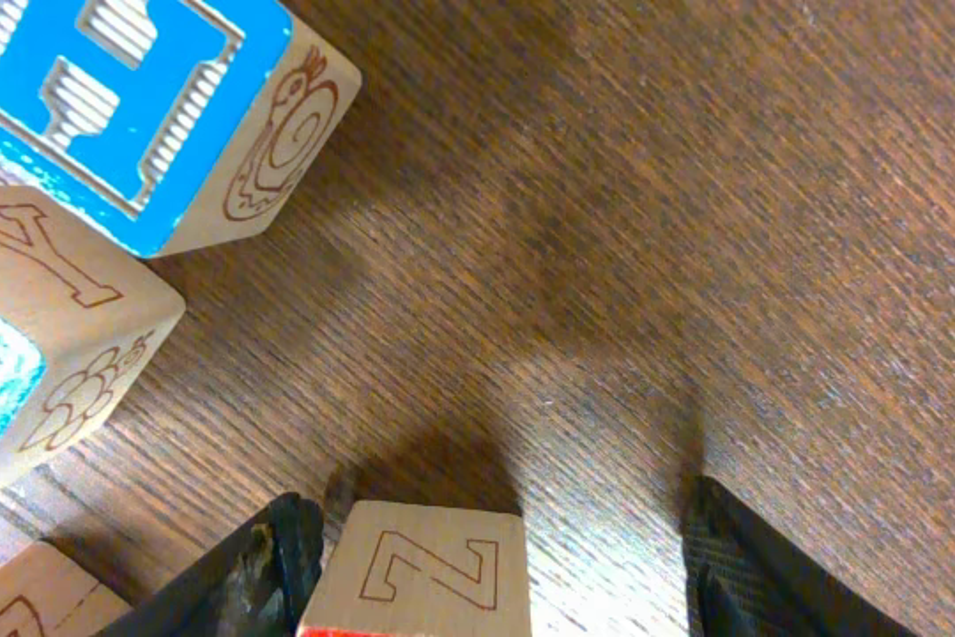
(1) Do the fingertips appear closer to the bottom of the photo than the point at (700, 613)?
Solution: no
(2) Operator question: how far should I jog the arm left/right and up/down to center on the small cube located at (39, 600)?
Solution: left: 2.9 in; down: 0.5 in
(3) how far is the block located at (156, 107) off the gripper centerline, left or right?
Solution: left: 1.3 in
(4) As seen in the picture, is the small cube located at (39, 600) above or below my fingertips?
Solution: below
